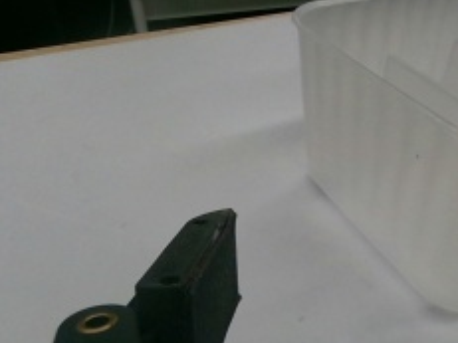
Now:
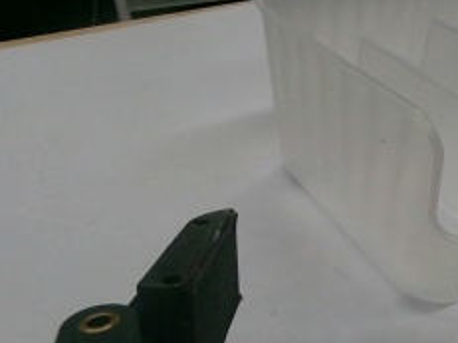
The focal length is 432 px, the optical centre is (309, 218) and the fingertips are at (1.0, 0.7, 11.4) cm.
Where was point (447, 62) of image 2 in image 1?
out of view
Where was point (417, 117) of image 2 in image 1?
[453, 134]
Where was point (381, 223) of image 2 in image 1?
[409, 233]
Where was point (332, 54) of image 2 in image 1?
[365, 69]
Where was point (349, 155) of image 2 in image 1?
[380, 167]
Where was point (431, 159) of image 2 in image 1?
out of view
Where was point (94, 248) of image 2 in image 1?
[126, 251]
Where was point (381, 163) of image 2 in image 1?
[411, 175]
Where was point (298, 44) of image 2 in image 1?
[333, 60]
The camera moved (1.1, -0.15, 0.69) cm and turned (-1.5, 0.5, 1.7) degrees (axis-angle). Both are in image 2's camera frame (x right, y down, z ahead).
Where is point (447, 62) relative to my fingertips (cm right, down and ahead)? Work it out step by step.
Match in image 1: out of view, so can't triangulate
Depth by eye ~ 23.9 cm
Right of the camera = (x - centre x) * depth / focal length = (447 - 309) * 23.9 / 432 = 7.6 cm
Down from the camera = (y - centre y) * depth / focal length = (62 - 218) * 23.9 / 432 = -8.6 cm
Offset = (right, down, depth) - fingertips = (7.6, -8.6, 23.9) - (1.0, 0.7, 11.4) = (6.6, -9.3, 12.5) cm
Between the fingers? no
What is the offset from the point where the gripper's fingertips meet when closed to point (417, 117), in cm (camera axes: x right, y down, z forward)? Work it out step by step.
Match in image 1: (453, 134)
Lens distortion: small
With the camera's turn undone = (453, 134) rotated by (1.5, -0.5, -1.7) degrees = (447, 118)
Parallax in x = 447 - 417 = 30 px
Pixels from centre = 447 - 309 = 138 px
Depth = (focal length * move right - pixels from centre * move ahead) / parallax = (432 * 1.1 - 138 * 0.69) / 30 = (475.2 - 95.22) / 30 = 379.98 / 30 = 12.7 cm
Right of the camera = (x - centre x) * depth / focal length = (417 - 309) * 12.7 / 432 = 3.2 cm
Down from the camera = (y - centre y) * depth / focal length = (117 - 218) * 12.7 / 432 = -3.0 cm
Offset = (right, down, depth) - fingertips = (3.2, -3.0, 12.7) - (1.0, 0.7, 11.4) = (2.2, -3.7, 1.3) cm
Between the fingers? no
